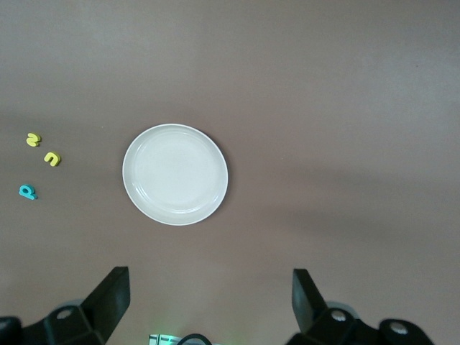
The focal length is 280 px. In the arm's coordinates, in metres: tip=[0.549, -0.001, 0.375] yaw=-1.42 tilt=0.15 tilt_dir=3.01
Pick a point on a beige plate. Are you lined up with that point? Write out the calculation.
Beige plate: pixel (174, 175)
Where the gripper would land: (232, 154)
Offset right in the picture ≈ -0.113 m
Offset up in the picture ≈ -0.038 m
Picture right, in the arm's axes = (cos(yaw), sin(yaw)) = (cos(-1.42), sin(-1.42)) = (0.150, -0.989)
Picture up, in the arm's axes = (-sin(yaw), cos(yaw)) = (0.989, 0.150)
Move = offset right × picture right + offset up × picture up = -0.113 × (0.150, -0.989) + (-0.038) × (0.989, 0.150) = (-0.055, 0.106) m
New position = tip + move = (0.549, -0.001) + (-0.055, 0.106) = (0.494, 0.105) m
Distance to move = √((-0.055)² + 0.106²) = 0.119 m
Lined up (within 0.02 m)? 0.119 ≥ 0.02, so no
